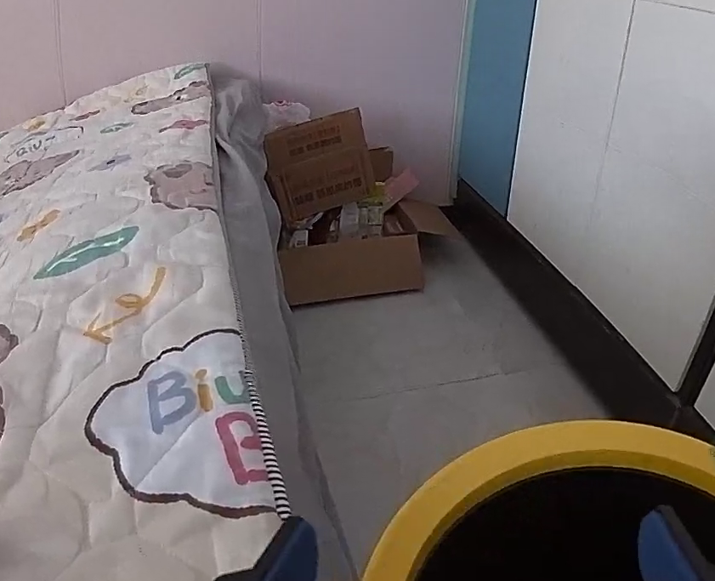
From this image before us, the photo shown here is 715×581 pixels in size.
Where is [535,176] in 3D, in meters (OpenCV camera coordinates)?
(0.414, -0.286, 1.196)

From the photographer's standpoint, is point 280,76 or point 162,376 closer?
point 162,376

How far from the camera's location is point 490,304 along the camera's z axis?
137.2 cm

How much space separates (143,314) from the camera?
0.35 meters

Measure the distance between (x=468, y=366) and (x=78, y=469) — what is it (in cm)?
102.3

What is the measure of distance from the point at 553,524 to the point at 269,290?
31.2cm

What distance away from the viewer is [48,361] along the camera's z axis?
1.016 feet

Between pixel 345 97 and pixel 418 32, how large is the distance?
292 millimetres

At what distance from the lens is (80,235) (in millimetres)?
480

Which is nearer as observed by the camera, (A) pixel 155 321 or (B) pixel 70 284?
(A) pixel 155 321

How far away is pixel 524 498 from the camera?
26.3 cm

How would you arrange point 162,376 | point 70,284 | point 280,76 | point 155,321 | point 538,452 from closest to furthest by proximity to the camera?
1. point 538,452
2. point 162,376
3. point 155,321
4. point 70,284
5. point 280,76

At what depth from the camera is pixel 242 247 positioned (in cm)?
48.6

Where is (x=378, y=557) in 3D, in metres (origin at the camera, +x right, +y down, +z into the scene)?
(0.006, 0.115, 0.207)

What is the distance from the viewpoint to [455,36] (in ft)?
4.81

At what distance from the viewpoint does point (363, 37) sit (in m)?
1.43

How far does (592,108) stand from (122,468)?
1011 millimetres

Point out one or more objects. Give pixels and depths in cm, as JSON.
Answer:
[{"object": "yellow-rimmed bin", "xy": [384, 574], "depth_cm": 20.2}]
